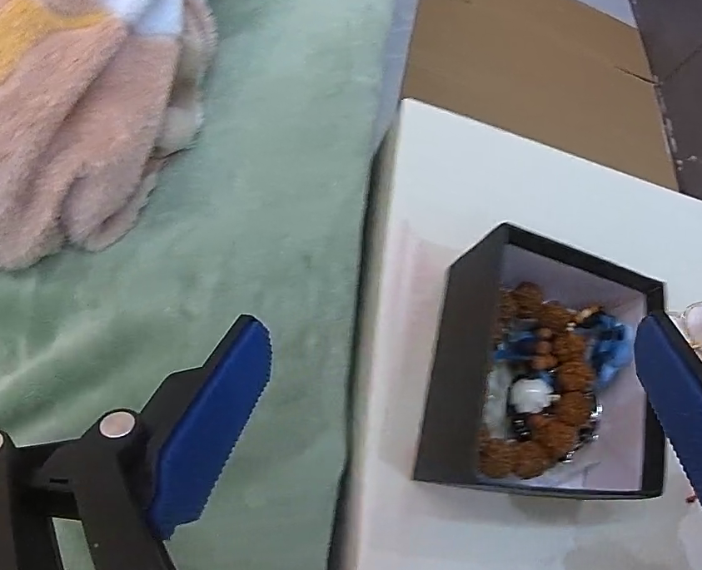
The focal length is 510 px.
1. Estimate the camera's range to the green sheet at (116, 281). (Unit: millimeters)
The camera is separated from the green sheet at (116, 281) by 227 mm.
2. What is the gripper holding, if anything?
The gripper isn't holding anything; its jaws are spread apart.
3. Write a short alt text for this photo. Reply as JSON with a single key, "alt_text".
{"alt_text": "A gripper with blue-padded jaws above a green cloth and a white surface, where a black box holds brown beads and small blue and white items."}
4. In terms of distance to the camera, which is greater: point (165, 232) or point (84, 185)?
Ranking point (165, 232) and point (84, 185) by depth, the farther comes out as point (165, 232).
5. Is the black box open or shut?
Open
